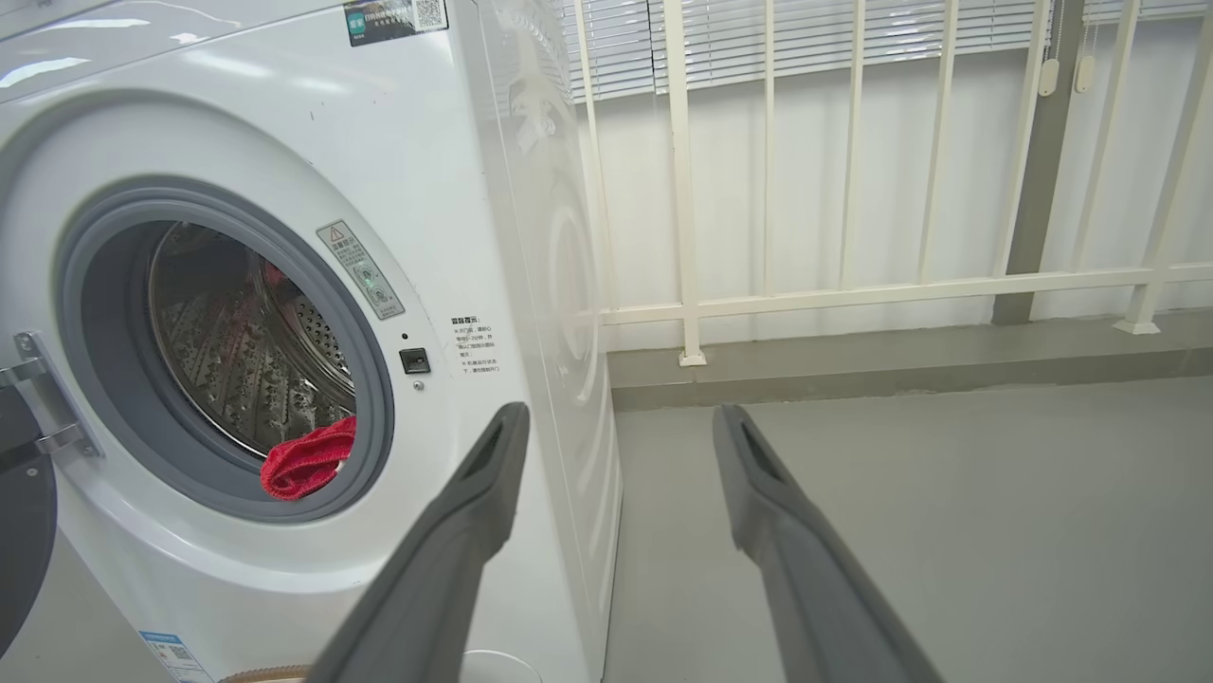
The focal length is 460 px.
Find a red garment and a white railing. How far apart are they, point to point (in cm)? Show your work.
Red garment: at (307, 460), depth ≈ 45.3 cm
White railing: at (852, 286), depth ≈ 114.1 cm
Offset across the image ≈ 94.6 cm
Depth offset = 114.1 - 45.3 = 68.8 cm
Total distance = √(offset across the image² + depth offset²) = √(94.6² + 68.8²) = 117.0 cm
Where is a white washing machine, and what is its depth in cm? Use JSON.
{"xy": [456, 143], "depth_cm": 30.0}
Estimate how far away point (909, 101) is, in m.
1.032
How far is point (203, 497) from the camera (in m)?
0.461
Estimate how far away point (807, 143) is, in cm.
106.7
